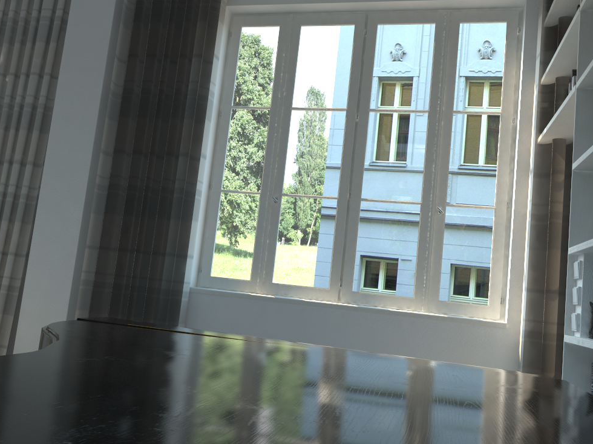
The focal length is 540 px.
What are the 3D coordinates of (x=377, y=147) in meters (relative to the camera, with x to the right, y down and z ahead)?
(0.53, -0.49, 3.52)

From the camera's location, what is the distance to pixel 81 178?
147 inches

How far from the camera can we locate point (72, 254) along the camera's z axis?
3.66 metres

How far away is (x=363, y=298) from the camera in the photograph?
3390 mm

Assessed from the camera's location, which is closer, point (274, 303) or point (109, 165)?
point (274, 303)

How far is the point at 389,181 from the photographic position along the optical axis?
11.4 ft

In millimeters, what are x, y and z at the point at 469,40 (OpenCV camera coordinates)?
(1116, -1176, 3490)

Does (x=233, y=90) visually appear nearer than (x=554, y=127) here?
No

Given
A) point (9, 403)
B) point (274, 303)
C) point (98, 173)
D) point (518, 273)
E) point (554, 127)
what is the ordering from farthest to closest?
point (98, 173), point (274, 303), point (518, 273), point (554, 127), point (9, 403)

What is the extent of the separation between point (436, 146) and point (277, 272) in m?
1.31

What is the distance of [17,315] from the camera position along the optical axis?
3.83 meters

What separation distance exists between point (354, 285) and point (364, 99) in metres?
1.23

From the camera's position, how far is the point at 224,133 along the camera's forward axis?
3.78 meters

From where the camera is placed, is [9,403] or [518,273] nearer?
[9,403]

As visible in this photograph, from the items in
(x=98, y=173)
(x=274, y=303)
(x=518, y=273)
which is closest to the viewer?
(x=518, y=273)

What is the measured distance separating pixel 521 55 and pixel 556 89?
38cm

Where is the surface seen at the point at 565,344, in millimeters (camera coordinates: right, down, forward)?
(1122, 510, 2241)

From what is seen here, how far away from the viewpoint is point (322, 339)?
331 cm

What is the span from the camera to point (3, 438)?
1.42ft

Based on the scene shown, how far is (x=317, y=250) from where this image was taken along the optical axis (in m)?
3.51

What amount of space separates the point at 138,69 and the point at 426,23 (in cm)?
202

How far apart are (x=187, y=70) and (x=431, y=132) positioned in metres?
1.71

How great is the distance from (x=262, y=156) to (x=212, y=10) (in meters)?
1.11
